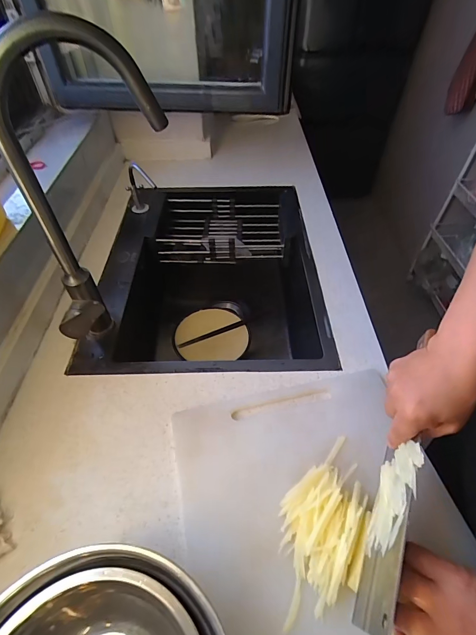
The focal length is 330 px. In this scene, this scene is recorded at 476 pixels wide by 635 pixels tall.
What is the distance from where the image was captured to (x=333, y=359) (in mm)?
561

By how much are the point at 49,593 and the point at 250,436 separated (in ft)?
0.86

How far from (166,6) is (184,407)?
0.89 meters

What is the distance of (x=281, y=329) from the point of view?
89.5 cm

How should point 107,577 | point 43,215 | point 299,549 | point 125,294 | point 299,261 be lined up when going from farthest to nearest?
point 299,261, point 125,294, point 43,215, point 299,549, point 107,577

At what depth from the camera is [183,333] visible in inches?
30.40

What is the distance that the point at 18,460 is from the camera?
45.4 cm

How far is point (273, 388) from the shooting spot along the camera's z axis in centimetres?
52.4

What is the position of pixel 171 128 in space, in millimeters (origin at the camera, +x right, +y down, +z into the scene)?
(-176, -500, 883)

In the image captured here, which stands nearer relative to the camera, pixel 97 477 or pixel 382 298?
pixel 97 477

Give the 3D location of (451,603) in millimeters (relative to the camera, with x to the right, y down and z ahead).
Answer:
(179, 239, 279)

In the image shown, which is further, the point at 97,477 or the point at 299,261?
the point at 299,261

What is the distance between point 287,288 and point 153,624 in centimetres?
71.9

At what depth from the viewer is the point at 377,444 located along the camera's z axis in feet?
1.46

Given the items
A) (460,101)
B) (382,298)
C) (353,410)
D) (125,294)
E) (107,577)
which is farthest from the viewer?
(382,298)

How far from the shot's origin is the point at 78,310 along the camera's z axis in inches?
20.36

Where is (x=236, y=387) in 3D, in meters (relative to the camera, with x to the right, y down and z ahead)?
(-0.002, 0.110, 0.524)

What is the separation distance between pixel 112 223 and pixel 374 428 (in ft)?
2.47

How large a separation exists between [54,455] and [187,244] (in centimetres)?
55.9

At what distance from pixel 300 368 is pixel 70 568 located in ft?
1.26

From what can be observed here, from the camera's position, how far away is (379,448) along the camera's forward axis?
44.0 cm

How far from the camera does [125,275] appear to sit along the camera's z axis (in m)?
0.70
